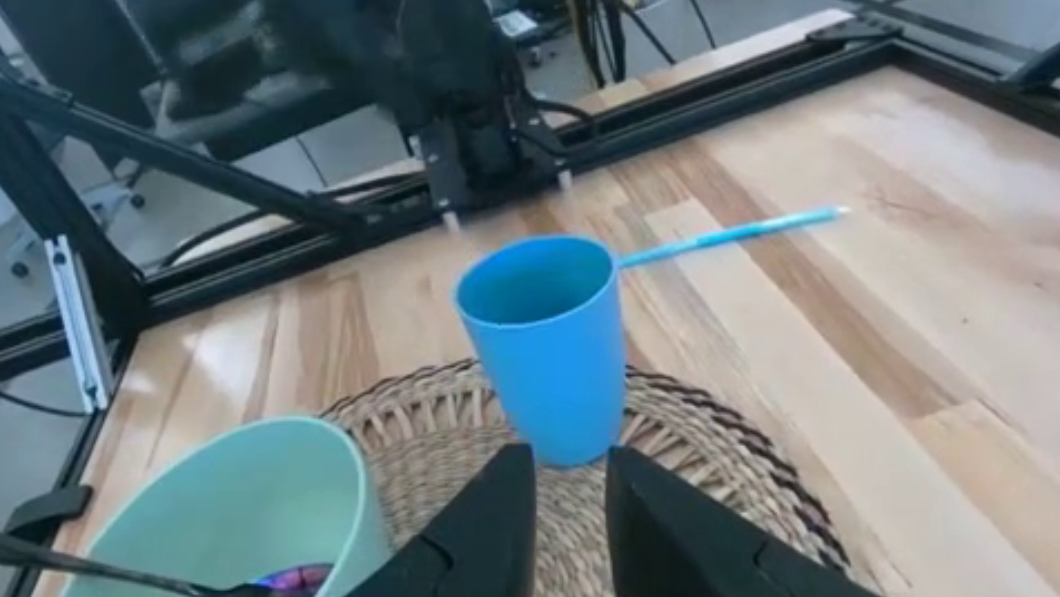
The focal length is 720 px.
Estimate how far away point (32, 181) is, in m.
0.604
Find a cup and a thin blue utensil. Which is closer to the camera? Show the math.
Cup: pixel (537, 295), depth ≈ 37.7 cm
Thin blue utensil: pixel (820, 214), depth ≈ 50.9 cm
Compare the depths: 37.7 < 50.9
Answer: cup
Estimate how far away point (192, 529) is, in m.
0.354
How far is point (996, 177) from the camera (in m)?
0.485
